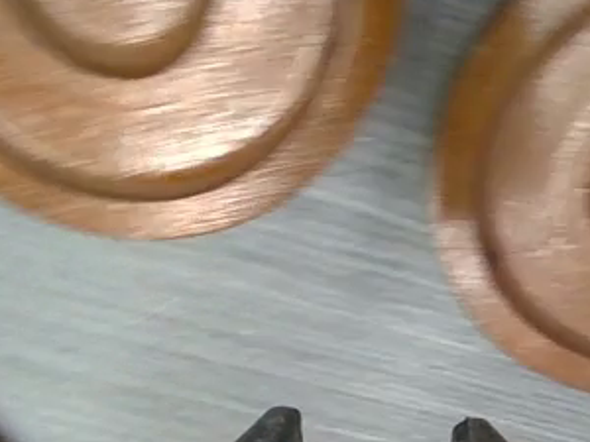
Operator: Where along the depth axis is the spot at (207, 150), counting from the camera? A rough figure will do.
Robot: About 7 in from the camera.
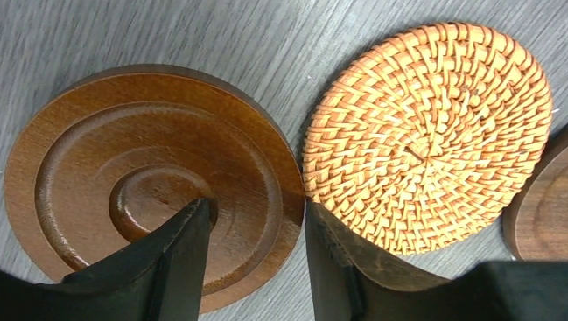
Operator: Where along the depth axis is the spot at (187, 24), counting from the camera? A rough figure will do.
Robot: About 5 in from the camera.
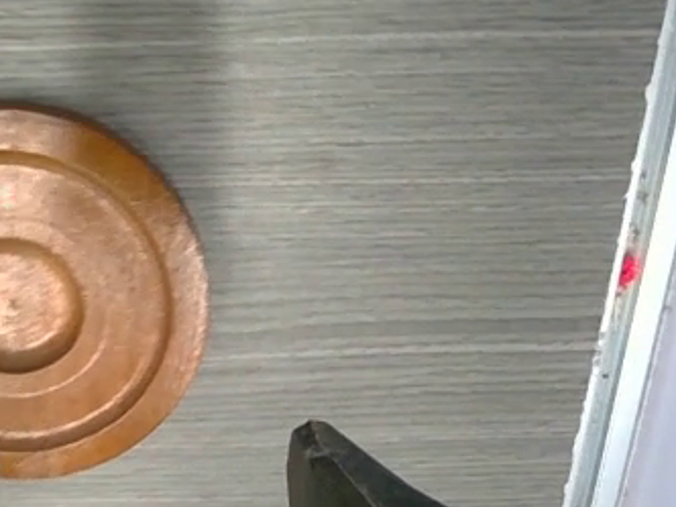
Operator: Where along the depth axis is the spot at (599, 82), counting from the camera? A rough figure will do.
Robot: About 10 in from the camera.
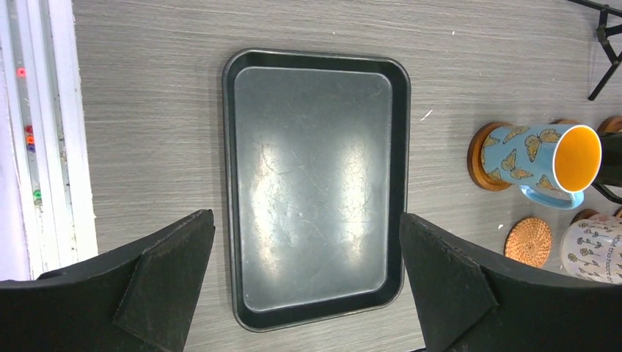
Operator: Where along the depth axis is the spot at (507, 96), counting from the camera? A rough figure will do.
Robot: About 20 in from the camera.
